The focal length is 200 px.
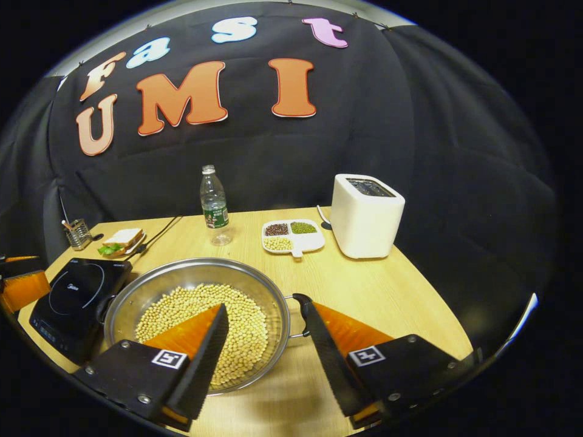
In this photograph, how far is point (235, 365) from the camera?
17.4cm

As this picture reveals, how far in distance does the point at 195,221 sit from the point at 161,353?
63.9cm

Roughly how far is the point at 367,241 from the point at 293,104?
590 millimetres

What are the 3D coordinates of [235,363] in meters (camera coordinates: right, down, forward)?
(-0.064, 0.213, 0.176)

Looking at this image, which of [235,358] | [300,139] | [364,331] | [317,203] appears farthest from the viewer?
[317,203]

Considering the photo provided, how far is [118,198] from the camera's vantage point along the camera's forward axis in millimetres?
636

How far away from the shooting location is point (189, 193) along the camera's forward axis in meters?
0.705

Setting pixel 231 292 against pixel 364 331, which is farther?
pixel 231 292

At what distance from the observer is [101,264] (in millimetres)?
279

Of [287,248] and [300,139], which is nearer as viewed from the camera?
[287,248]

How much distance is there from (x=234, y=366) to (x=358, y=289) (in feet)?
0.871

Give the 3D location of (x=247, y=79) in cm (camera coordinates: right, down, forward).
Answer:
(-13.3, -56.8, 51.7)

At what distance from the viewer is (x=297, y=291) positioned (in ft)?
1.121

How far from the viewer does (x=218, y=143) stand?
24.90 inches

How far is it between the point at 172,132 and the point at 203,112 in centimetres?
15.0

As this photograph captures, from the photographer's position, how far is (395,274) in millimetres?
369

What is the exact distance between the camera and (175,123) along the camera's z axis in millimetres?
539

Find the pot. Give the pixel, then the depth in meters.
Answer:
(190, 264), 0.301 meters

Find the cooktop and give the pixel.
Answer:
(78, 297)
